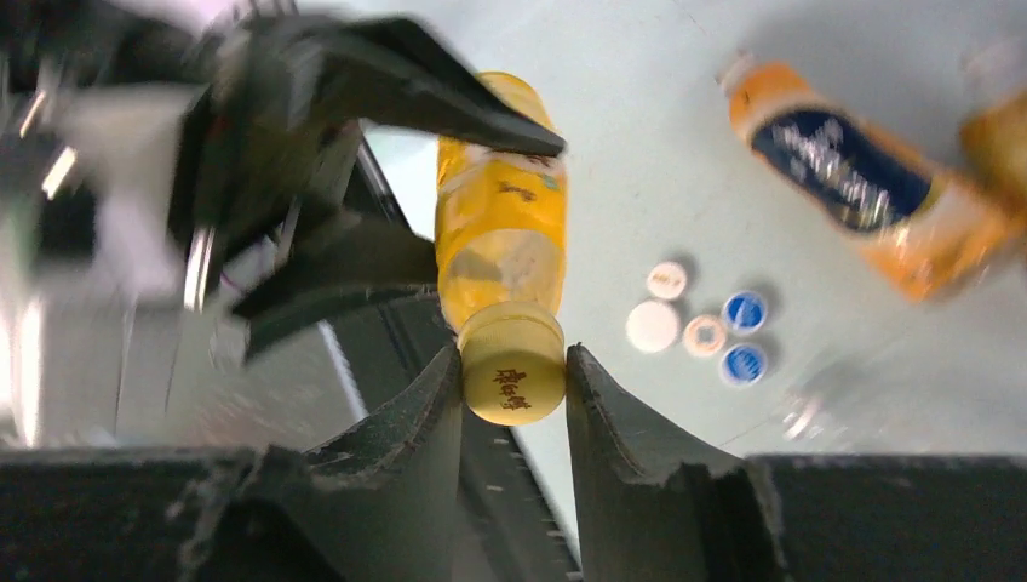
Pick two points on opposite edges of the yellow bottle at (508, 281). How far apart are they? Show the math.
Real size ≈ 4.1 cm
Endpoints: (438, 281), (562, 282)
Size in pixels = √((562 - 438)² + (282 - 281)²) = 124 px
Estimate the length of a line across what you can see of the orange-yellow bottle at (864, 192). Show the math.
Real size ≈ 17.7 cm
Endpoints: (729, 108), (982, 265)
Size in pixels = √((982 - 729)² + (265 - 108)²) = 298 px
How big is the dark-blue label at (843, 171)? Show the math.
Real size ≈ 9.9 cm
Endpoints: (773, 119), (906, 218)
Size in pixels = √((906 - 773)² + (218 - 119)²) = 166 px
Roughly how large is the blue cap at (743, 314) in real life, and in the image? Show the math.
Real size ≈ 3.1 cm
Endpoints: (729, 328), (761, 297)
Size in pixels = √((761 - 729)² + (328 - 297)²) = 45 px
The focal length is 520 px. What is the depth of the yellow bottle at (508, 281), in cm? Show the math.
Distance from the camera = focal length × real size / size in pixels = 520 × 4.1 / 124 = 17.2 cm
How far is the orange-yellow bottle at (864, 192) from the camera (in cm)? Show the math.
Distance from the camera = focal length × real size / size in pixels = 520 × 17.7 / 298 = 30.9 cm
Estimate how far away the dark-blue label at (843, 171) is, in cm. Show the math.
Distance from the camera = focal length × real size / size in pixels = 520 × 9.9 / 166 = 31.0 cm
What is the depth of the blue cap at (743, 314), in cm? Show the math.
Distance from the camera = focal length × real size / size in pixels = 520 × 3.1 / 45 = 35.8 cm
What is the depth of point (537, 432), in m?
0.429
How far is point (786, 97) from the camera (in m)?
0.334
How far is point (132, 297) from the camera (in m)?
0.093
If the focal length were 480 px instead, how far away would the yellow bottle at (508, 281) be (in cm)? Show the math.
Distance from the camera = focal length × real size / size in pixels = 480 × 4.1 / 124 = 15.9 cm
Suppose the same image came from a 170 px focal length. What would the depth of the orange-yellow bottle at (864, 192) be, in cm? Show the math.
Distance from the camera = focal length × real size / size in pixels = 170 × 17.7 / 298 = 10.1 cm
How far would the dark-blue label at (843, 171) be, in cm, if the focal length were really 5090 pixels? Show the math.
Distance from the camera = focal length × real size / size in pixels = 5090 × 9.9 / 166 = 303.6 cm
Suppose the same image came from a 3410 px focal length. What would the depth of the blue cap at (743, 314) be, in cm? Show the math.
Distance from the camera = focal length × real size / size in pixels = 3410 × 3.1 / 45 = 234.9 cm
